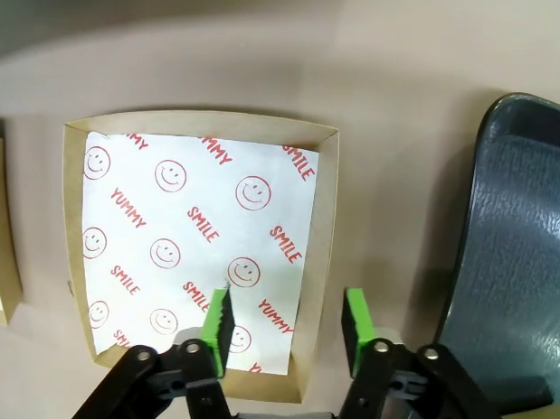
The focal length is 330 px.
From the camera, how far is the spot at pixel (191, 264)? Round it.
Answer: Depth: 0.17 m.
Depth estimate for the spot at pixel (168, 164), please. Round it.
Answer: About 0.16 m.
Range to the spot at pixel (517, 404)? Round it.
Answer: 0.18 m, roughly.
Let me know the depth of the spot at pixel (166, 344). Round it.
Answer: Maybe 0.19 m.
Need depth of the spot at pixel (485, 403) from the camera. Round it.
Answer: About 0.07 m from the camera.
